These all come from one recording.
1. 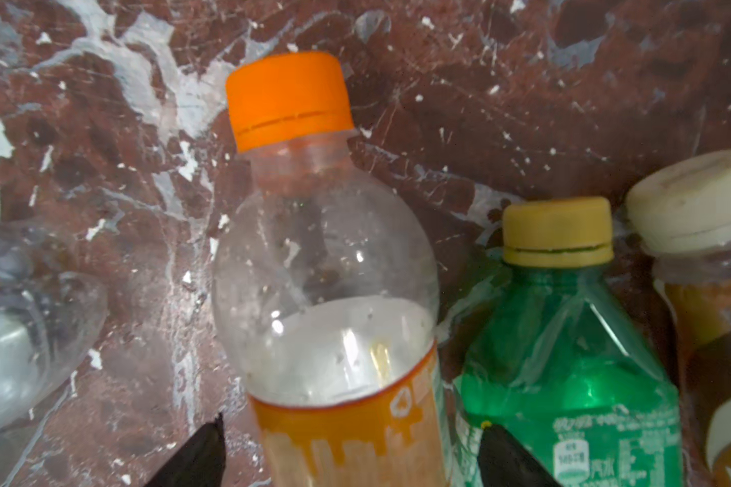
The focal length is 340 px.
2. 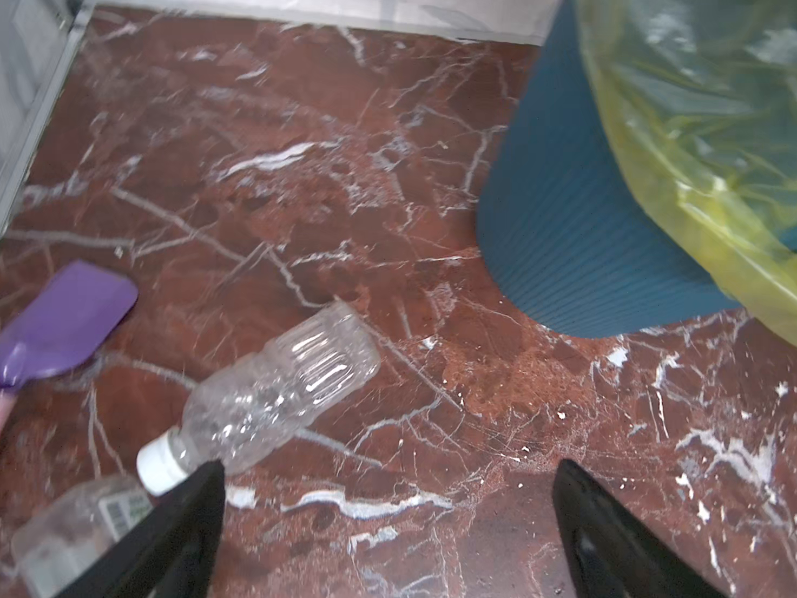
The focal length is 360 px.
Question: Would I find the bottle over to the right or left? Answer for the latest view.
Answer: Left.

